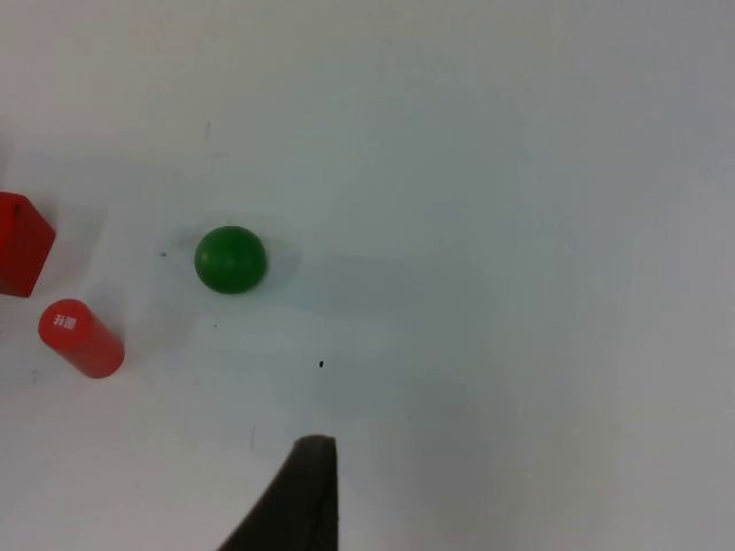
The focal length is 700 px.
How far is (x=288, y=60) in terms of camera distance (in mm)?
547

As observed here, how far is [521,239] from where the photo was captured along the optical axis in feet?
1.576

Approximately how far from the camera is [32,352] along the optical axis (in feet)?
1.462

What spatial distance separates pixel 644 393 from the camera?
0.435 meters

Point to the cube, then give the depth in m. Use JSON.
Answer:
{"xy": [23, 243], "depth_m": 0.443}

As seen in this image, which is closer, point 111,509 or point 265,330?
point 111,509

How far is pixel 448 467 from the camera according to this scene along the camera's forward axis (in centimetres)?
41.5

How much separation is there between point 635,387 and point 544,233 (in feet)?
0.388

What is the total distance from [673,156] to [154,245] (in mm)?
373

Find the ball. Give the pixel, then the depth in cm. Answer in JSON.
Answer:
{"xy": [231, 258], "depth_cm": 43.2}

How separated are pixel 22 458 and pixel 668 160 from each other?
1.549ft

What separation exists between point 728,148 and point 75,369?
1.560ft

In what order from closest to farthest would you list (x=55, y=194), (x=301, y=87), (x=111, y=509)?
(x=111, y=509) → (x=55, y=194) → (x=301, y=87)

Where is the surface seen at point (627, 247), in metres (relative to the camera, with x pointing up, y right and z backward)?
(0.032, 0.177, -0.478)

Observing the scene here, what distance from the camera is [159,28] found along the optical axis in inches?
22.07

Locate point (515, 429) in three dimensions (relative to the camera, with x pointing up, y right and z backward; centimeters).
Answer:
(-8.2, 9.0, -42.5)

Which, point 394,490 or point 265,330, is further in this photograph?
point 265,330

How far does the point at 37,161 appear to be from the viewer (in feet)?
1.662

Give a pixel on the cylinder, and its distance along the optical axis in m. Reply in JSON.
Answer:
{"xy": [79, 338], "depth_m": 0.385}

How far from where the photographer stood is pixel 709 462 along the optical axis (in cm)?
41.7
